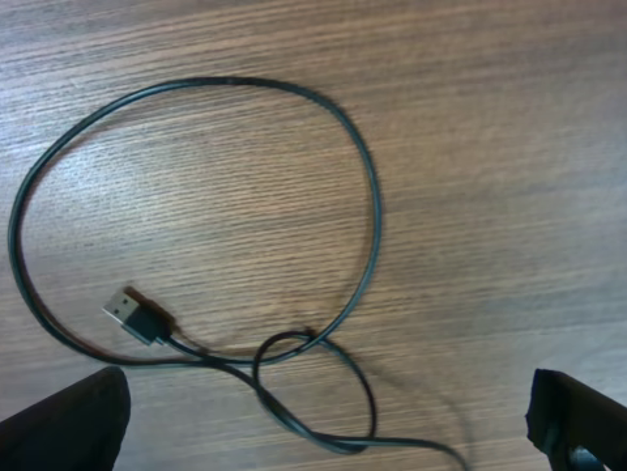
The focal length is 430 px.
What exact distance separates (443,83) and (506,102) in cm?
3.1

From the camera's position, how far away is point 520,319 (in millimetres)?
213

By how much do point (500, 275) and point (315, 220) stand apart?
0.10m

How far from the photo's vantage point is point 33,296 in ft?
0.72

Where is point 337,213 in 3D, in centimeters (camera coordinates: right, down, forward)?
(1.2, -1.1, 20.6)

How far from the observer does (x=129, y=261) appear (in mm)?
215

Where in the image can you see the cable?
(371, 196)

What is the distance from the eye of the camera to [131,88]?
7.80 inches

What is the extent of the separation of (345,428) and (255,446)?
0.166 ft

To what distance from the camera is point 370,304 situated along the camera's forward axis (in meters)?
0.21

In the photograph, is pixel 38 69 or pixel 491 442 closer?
pixel 38 69

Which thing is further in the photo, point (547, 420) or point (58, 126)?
point (58, 126)

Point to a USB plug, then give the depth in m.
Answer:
(131,312), 0.215 m

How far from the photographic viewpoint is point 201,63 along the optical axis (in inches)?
7.66

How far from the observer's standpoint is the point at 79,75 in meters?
0.20

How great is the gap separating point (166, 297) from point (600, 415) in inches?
7.57

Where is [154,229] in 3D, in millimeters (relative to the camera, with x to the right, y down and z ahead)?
(-77, -3, 211)

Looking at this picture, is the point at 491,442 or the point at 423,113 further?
the point at 491,442

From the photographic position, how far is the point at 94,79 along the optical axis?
0.649 ft
